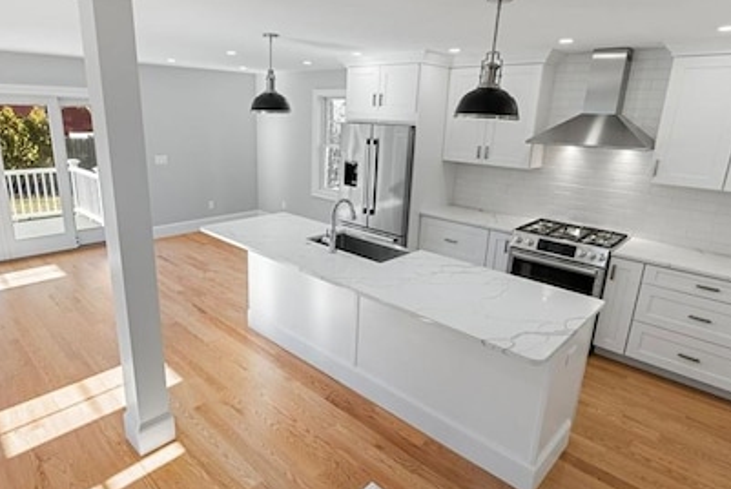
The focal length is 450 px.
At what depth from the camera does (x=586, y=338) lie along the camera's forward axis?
260 cm

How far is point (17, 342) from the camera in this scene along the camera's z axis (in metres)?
3.48

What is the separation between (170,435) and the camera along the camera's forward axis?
257cm

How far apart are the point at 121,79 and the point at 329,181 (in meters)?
4.53

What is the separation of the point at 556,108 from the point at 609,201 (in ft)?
3.12

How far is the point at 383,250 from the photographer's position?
11.5 feet

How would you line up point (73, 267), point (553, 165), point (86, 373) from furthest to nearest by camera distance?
point (73, 267) → point (553, 165) → point (86, 373)

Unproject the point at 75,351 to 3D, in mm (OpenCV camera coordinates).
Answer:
(-2289, 835, 3409)

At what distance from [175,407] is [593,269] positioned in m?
3.14

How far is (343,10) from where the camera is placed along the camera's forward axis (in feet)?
8.36

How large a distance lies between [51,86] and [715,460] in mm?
6906

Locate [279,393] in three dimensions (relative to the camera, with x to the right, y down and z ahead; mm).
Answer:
(-599, 1009, 3061)

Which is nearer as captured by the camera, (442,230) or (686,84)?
(686,84)

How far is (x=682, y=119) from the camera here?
3.45 meters

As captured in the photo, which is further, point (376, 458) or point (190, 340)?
point (190, 340)

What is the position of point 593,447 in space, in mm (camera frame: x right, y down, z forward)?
(1321, 1190, 2777)

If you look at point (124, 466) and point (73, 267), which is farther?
point (73, 267)

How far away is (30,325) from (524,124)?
4.68 meters

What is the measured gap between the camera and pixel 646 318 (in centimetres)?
350

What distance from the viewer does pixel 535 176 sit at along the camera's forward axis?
4.42m

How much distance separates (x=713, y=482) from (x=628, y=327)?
3.95ft

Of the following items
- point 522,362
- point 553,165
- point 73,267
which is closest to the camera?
point 522,362

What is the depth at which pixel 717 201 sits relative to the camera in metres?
3.62
